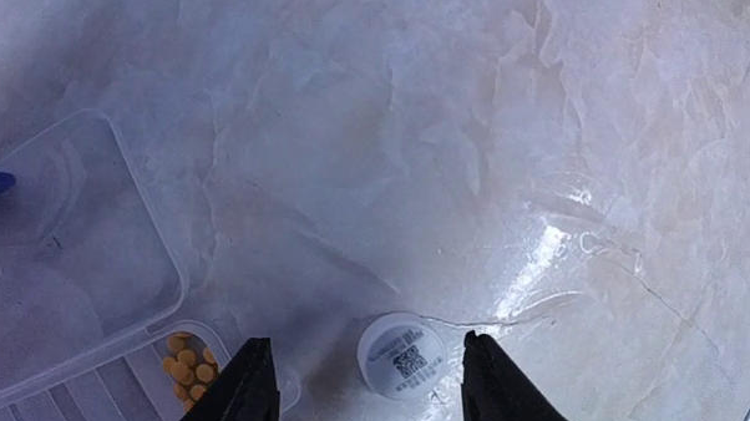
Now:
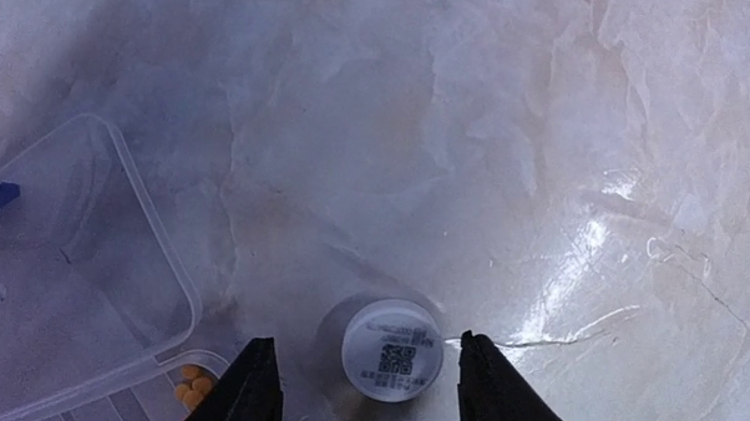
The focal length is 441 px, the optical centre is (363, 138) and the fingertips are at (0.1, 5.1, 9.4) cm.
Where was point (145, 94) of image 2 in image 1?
[136, 95]
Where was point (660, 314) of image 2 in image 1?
[595, 301]
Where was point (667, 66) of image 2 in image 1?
[602, 83]
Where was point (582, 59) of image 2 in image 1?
[524, 75]
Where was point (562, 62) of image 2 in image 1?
[506, 78]
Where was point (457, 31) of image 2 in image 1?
[414, 49]
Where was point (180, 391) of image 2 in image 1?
[166, 363]
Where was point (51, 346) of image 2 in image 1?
[41, 327]
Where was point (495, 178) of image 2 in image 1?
[444, 178]
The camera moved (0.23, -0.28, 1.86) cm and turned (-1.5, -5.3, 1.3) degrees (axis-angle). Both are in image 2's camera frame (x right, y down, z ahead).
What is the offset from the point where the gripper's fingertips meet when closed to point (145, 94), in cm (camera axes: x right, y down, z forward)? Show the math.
Same point in image 1: (136, 95)
Lens distortion: too large to triangulate
Estimated depth: about 12.2 cm
Right of the camera: about -6.6 cm
Down from the camera: about -1.4 cm
Offset = (right, down, depth) - fingertips = (-6.6, -1.4, 12.2) - (0.1, 5.1, 9.4) = (-6.7, -6.5, 2.8) cm
If I closed now, would that point be between the fingertips? no
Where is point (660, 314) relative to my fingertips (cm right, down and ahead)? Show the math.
Same point in image 1: (595, 301)
Lens distortion: too large to triangulate
Estimated depth: about 11.0 cm
Right of the camera: about 9.4 cm
Down from the camera: about 5.6 cm
Offset = (right, down, depth) - fingertips = (9.4, 5.6, 11.0) - (0.1, 5.1, 9.4) = (9.3, 0.5, 1.6) cm
If I closed now, would that point be between the fingertips? no
